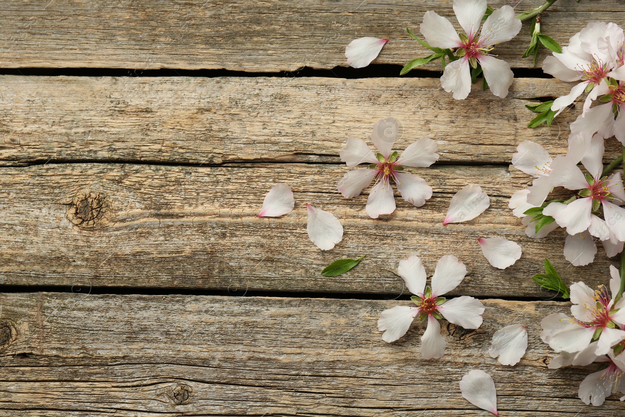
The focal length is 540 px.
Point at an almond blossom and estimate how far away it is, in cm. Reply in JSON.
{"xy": [431, 304], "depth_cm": 20.5}
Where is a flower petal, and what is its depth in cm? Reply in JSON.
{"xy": [467, 204], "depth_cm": 21.0}
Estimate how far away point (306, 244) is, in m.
0.214
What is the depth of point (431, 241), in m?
0.212
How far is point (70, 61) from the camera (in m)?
0.222
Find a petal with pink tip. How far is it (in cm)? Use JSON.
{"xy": [323, 228], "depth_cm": 21.1}
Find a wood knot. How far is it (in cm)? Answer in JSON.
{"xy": [89, 210], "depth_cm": 21.5}
